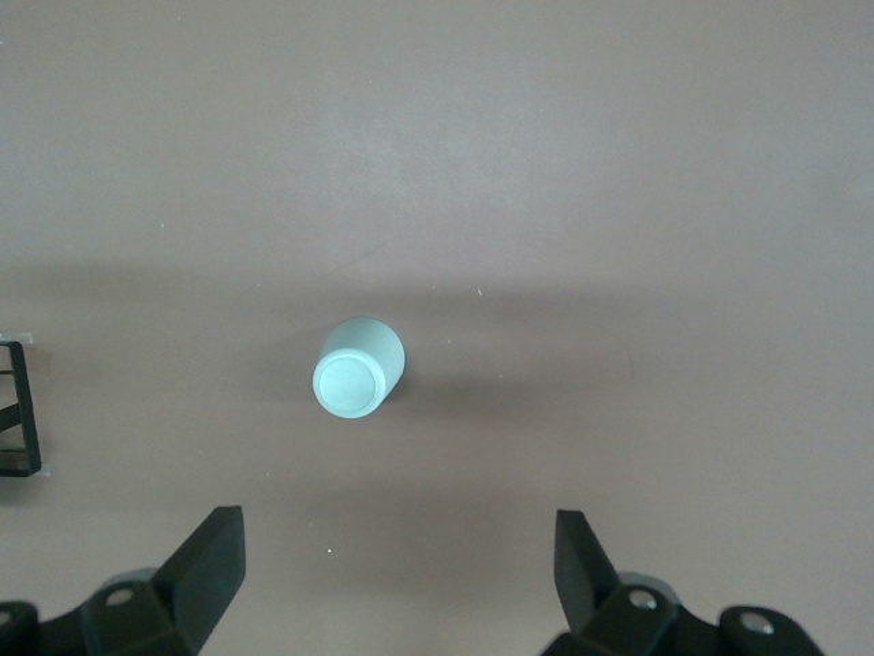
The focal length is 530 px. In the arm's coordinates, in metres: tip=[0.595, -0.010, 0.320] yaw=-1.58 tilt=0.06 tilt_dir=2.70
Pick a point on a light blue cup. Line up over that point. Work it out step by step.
Light blue cup: pixel (359, 368)
Going straight down, the gripper lands at: (434, 335)
Error right in the image ≈ -0.053 m
Error up in the image ≈ -0.008 m
Image right, in the arm's axes = (cos(yaw), sin(yaw)) = (cos(-1.58), sin(-1.58)) = (-0.009, -1.000)
Image up, in the arm's axes = (-sin(yaw), cos(yaw)) = (1.000, -0.009)
Move = error right · image right + error up · image up = -0.053 · (-0.009, -1.000) + (-0.008) · (1.000, -0.009) = (-0.008, 0.053) m
Goal = tip + move = (0.595, -0.010) + (-0.008, 0.053) = (0.587, 0.043) m
Distance to move = √((-0.008)² + 0.053²) = 0.054 m
Already lined up (within 0.02 m)? 0.054 ≥ 0.02, so no
